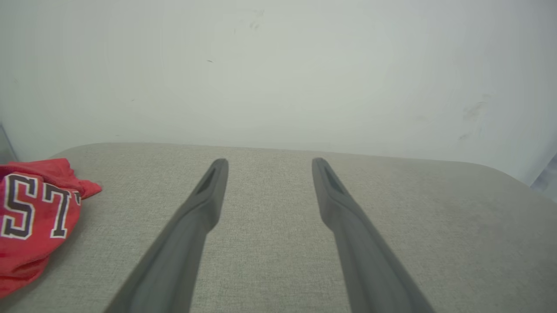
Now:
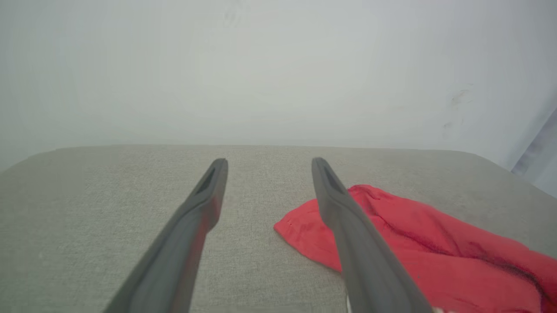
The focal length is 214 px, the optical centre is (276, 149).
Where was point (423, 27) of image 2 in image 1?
[440, 39]
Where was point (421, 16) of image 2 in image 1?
[439, 29]
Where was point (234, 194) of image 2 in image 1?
[255, 191]
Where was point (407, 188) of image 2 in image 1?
[422, 196]
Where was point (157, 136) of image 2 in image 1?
[180, 137]
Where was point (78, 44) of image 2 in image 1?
[115, 49]
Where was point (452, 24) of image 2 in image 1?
[470, 37]
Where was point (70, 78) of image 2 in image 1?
[104, 79]
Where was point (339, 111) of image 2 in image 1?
[354, 119]
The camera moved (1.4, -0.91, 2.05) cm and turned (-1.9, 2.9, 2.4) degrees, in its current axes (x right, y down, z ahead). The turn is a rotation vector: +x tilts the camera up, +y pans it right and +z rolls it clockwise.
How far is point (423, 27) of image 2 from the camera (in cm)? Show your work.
Match in image 1: (440, 39)
Lens distortion: too large to triangulate
Estimated depth ≈ 55.0 cm
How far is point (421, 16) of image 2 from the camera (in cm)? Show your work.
Match in image 1: (439, 29)
Lens distortion: too large to triangulate
Estimated depth ≈ 53.7 cm
